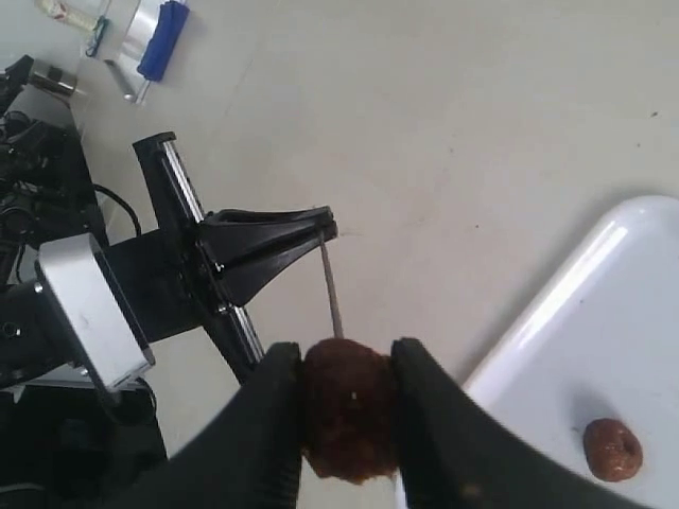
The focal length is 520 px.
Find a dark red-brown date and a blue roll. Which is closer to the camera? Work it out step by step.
Dark red-brown date: pixel (349, 407), depth ≈ 10.2 cm
Blue roll: pixel (164, 25), depth ≈ 104.5 cm
Depths: 10.2 < 104.5
Answer: dark red-brown date
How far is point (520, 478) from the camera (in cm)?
6.6
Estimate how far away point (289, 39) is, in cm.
69.2
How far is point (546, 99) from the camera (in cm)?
36.8
